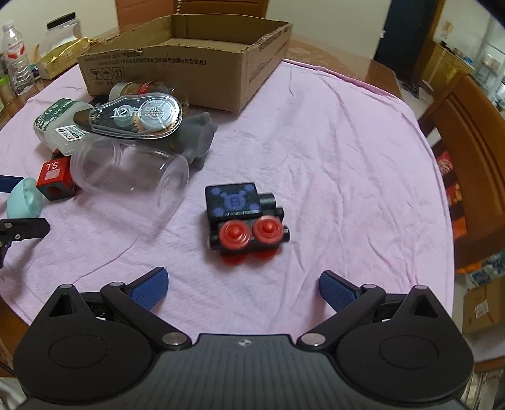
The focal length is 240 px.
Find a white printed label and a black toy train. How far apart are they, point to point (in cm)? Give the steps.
White printed label: at (71, 133), depth ≈ 16.5 cm
Black toy train: at (244, 218), depth ≈ 15.0 cm
Difference across the image ≈ 18.0 cm
Depth difference = 16.5 − 15.0 = 1.5 cm
Straight-line distance = √(difference across the image² + depth difference²) = √(18.0² + 1.5²) = 18.1 cm
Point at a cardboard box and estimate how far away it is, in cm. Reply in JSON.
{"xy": [220, 59], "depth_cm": 18.5}
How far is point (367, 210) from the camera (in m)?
0.184
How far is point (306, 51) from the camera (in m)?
0.401
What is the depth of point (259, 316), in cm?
14.0
